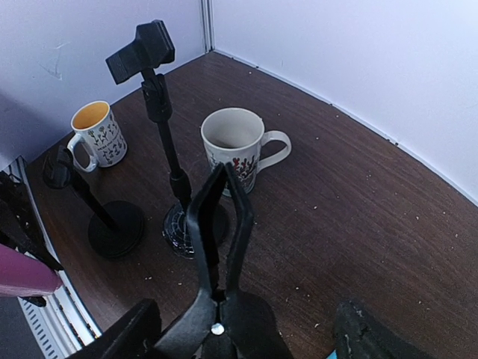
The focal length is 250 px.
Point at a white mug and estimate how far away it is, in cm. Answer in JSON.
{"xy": [233, 134], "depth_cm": 42.4}
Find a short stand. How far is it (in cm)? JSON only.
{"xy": [116, 224], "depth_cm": 40.2}
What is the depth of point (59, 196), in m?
0.453
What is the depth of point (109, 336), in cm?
6.2
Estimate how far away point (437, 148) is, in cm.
48.5
